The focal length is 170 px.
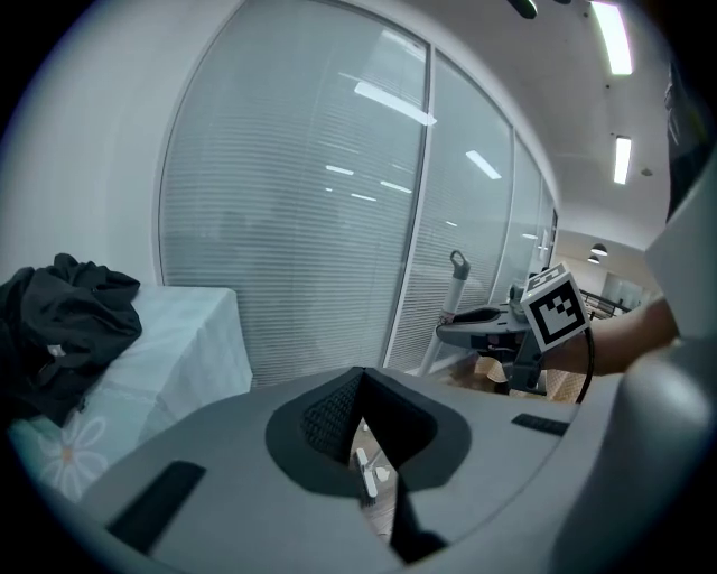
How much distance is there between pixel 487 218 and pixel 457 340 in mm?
1275

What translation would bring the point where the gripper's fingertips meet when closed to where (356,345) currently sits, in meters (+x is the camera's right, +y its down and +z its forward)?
(-0.025, 0.281, 0.791)

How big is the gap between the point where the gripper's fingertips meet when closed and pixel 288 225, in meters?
0.619

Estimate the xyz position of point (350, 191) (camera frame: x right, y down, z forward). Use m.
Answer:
(-0.040, -0.386, 0.640)

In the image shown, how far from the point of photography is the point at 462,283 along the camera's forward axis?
218 mm

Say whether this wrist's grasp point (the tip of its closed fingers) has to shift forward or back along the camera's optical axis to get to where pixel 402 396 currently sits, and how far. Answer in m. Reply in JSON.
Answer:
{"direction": "back", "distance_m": 0.040}

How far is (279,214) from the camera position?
564 millimetres

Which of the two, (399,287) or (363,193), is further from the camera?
(399,287)

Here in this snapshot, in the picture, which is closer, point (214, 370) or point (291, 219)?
point (214, 370)

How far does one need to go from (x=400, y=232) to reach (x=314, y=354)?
2.454ft

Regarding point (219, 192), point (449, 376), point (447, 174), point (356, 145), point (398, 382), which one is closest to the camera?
point (398, 382)

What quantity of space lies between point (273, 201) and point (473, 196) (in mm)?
1144

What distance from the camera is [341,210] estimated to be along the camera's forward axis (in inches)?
25.62

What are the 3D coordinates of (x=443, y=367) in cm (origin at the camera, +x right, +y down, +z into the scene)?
(74.8, 73.8, 134.7)

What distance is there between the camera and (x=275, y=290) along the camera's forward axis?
64.2 cm

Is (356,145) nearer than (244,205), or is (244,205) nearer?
(244,205)

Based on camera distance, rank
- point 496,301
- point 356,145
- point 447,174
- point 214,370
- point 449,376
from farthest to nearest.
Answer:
point 496,301
point 449,376
point 447,174
point 356,145
point 214,370

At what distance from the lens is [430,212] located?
819 mm

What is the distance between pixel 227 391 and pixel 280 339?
0.335 metres

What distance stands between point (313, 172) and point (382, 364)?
1080 mm

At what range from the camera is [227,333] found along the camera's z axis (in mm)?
463

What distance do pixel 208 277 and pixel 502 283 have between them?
84.23 inches

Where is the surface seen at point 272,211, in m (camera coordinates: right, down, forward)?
(-0.319, -0.271, 0.551)

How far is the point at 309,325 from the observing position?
2.467 ft

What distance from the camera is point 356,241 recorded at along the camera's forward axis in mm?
719

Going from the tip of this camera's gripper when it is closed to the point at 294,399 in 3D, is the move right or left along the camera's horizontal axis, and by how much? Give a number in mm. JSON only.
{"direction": "left", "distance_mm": 37}

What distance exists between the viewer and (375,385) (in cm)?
8.8
